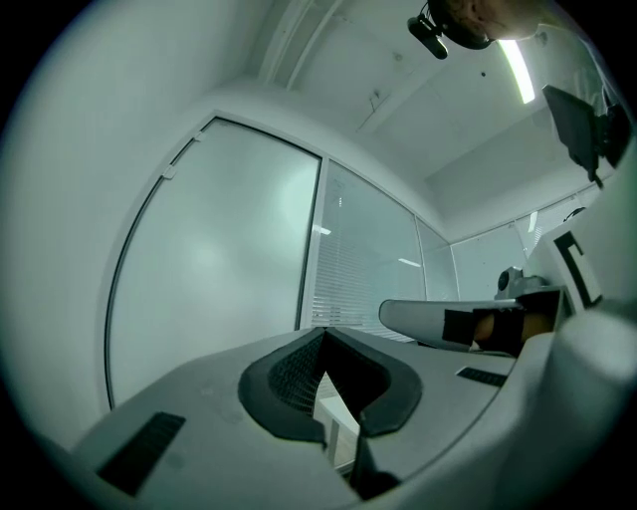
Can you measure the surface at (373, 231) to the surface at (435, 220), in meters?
1.75 meters
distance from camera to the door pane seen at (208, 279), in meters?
0.57 meters
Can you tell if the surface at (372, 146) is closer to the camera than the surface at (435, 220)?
yes
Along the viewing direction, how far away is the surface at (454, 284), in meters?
1.95 meters
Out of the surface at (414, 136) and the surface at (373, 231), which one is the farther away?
the surface at (414, 136)
